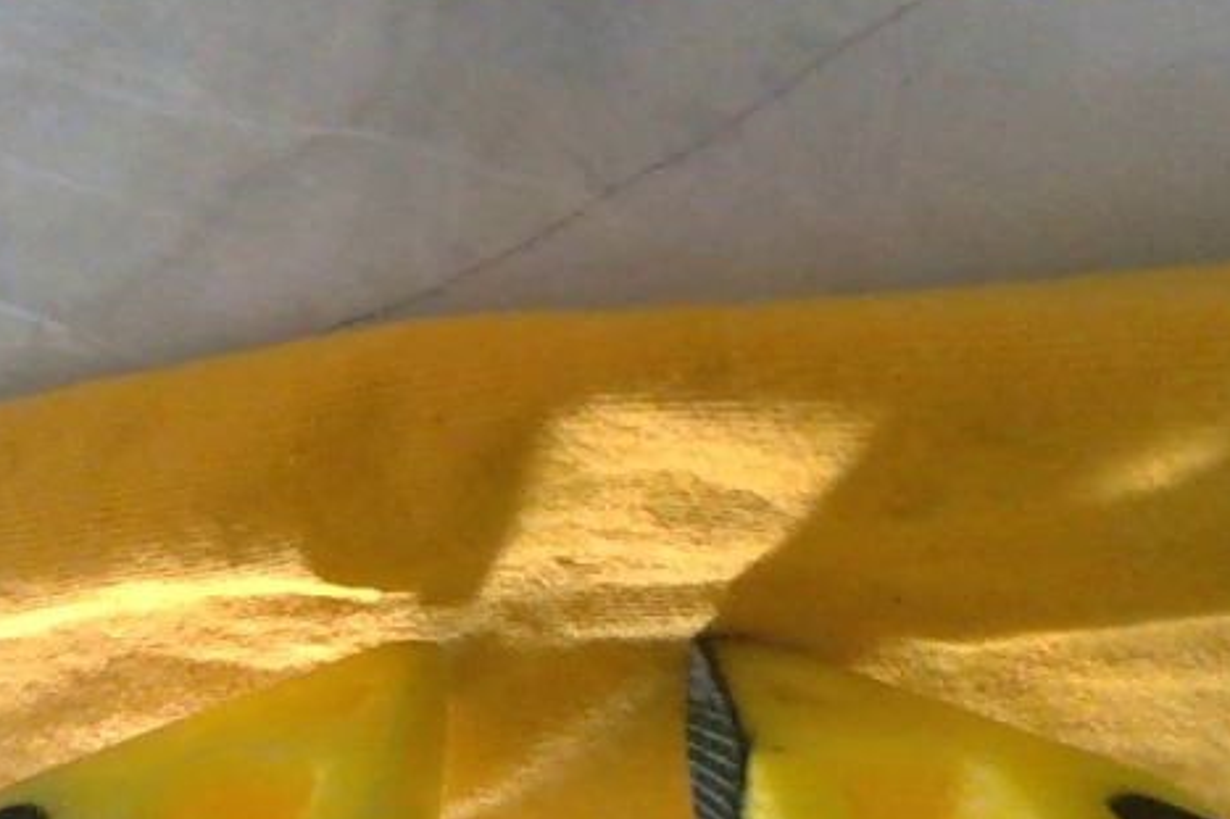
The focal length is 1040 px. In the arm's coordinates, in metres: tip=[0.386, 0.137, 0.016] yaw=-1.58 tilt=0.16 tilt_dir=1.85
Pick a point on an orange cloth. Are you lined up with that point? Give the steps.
Orange cloth: pixel (1094, 512)
Spot straight below the gripper: (567, 694)
Offset right in the picture: about 0.038 m
Offset up in the picture: about 0.028 m
Picture right, in the arm's axes = (cos(yaw), sin(yaw)) = (cos(-1.58), sin(-1.58)) = (-0.009, -1.000)
Picture up, in the arm's axes = (-sin(yaw), cos(yaw)) = (1.000, -0.009)
Move = offset right * picture right + offset up * picture up = 0.038 * (-0.009, -1.000) + 0.028 * (1.000, -0.009) = (0.028, -0.038) m
Target = tip + move = (0.386, 0.137) + (0.028, -0.038) = (0.414, 0.099) m
Distance to move = sqrt(0.028^2 + (-0.038)^2) = 0.047 m
Lined up (within 0.02 m)? 0.047 >= 0.02, so no
